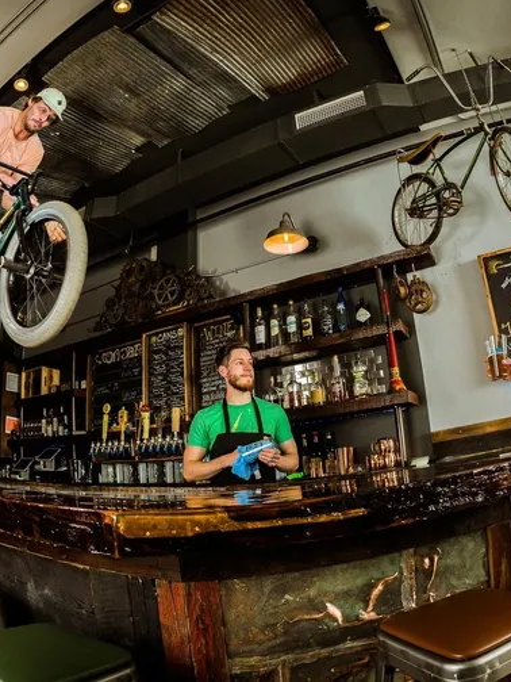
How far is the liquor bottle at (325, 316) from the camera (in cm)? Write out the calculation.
Edge pixels: (325, 300), (327, 335)
True size ≈ 26.4 cm
Apparent size = sqrt((327 - 325)^2 + (335 - 300)^2) = 35 px
Focal length ≈ 450 px
Depth = focal length * true size / apparent size = 450 * 26.4 / 35 = 339.4 cm
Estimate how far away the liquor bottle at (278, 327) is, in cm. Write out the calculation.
Edge pixels: (275, 303), (277, 346)
True size ≈ 33.6 cm
Apparent size = sqrt((277 - 275)^2 + (346 - 303)^2) = 43 px
Depth = focal length * true size / apparent size = 450 * 33.6 / 43 = 351.6 cm
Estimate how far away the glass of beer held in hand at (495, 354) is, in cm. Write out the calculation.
Edge pixels: (496, 335), (497, 379)
True size ≈ 26.0 cm
Apparent size = sqrt((497 - 496)^2 + (379 - 335)^2) = 44 px
Depth = focal length * true size / apparent size = 450 * 26.0 / 44 = 265.9 cm
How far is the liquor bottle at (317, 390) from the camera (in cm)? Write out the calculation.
Edge pixels: (317, 371), (318, 405)
True size ≈ 25.0 cm
Apparent size = sqrt((318 - 317)^2 + (405 - 371)^2) = 34 px
Depth = focal length * true size / apparent size = 450 * 25.0 / 34 = 330.9 cm
